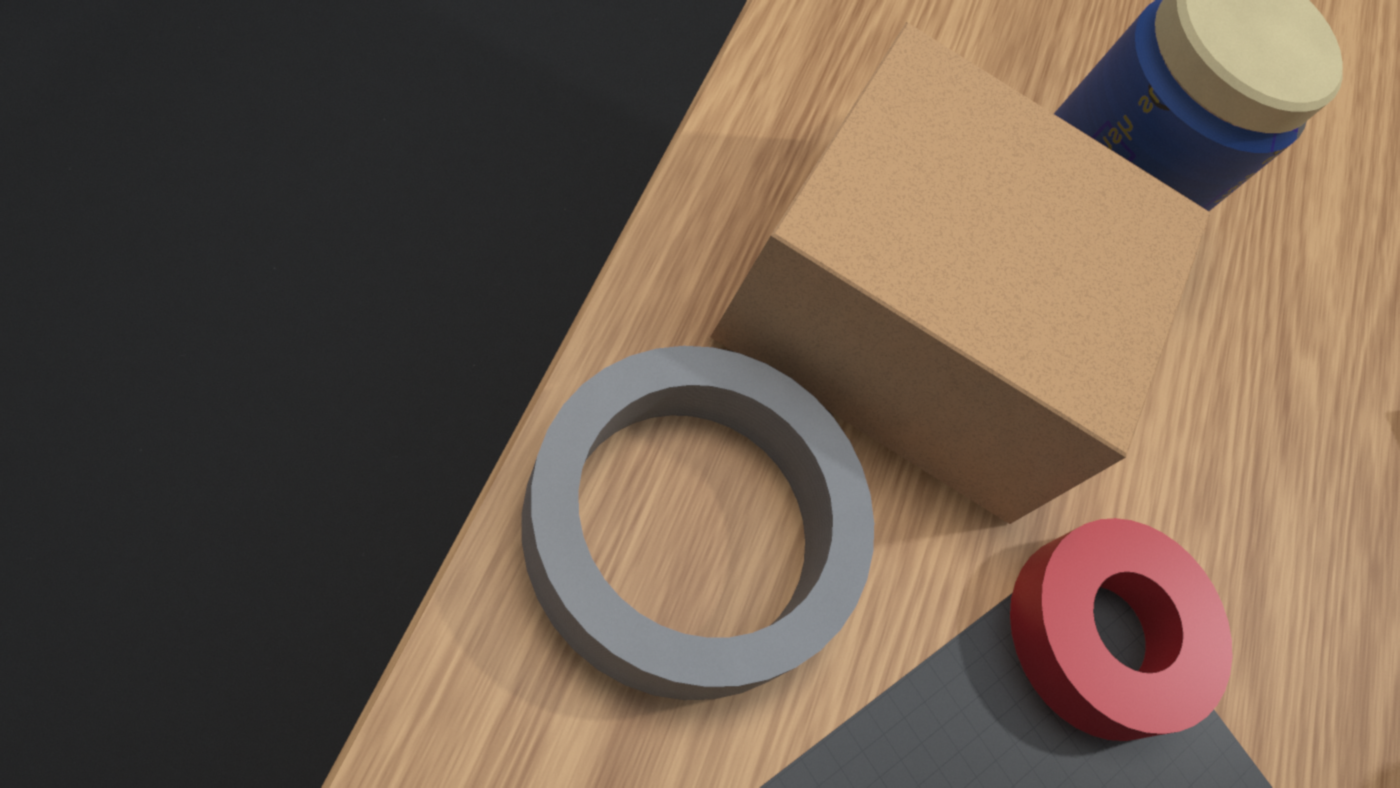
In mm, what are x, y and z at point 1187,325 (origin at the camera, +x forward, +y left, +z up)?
(417, -191, 27)

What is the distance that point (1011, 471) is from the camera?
0.334 metres

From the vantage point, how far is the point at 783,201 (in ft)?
1.278

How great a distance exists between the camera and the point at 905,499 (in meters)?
0.352

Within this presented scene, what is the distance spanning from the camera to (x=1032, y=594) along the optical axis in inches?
13.18

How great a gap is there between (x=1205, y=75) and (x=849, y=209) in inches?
5.08

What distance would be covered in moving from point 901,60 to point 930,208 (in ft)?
0.184

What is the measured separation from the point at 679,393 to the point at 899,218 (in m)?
0.084

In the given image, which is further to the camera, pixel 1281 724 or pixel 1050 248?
pixel 1281 724

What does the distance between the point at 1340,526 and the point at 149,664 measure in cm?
89.6

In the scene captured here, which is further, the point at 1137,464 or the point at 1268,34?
the point at 1137,464

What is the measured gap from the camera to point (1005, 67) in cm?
45.0

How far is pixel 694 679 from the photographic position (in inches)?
11.22

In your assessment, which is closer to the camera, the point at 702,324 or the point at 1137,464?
the point at 702,324

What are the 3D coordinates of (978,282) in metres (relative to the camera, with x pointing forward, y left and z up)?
(0.313, -0.082, 0.033)

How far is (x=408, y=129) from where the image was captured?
1199 millimetres

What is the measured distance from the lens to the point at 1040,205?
0.332 metres
